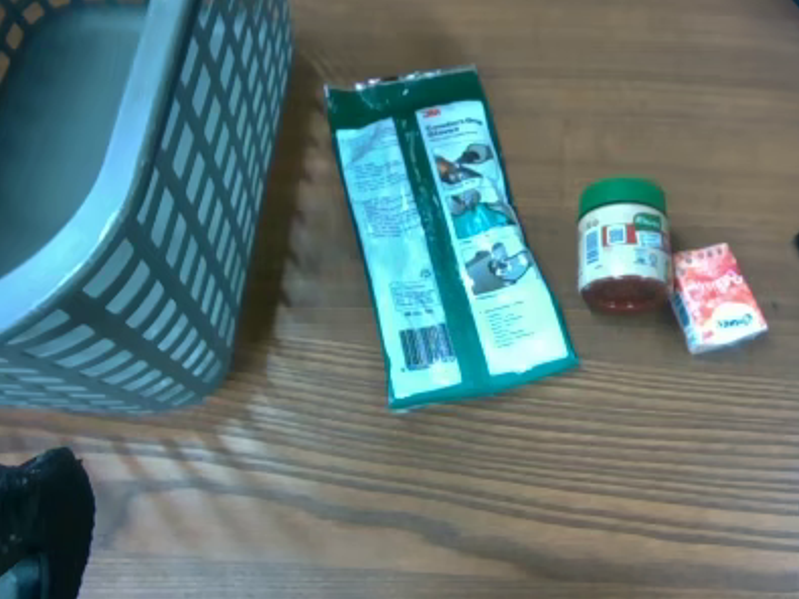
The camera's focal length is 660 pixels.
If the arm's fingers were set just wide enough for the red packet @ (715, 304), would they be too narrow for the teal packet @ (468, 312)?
yes
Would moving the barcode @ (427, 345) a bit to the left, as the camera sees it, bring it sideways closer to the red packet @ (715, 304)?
no
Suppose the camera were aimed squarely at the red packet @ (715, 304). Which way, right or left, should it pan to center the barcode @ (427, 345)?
left
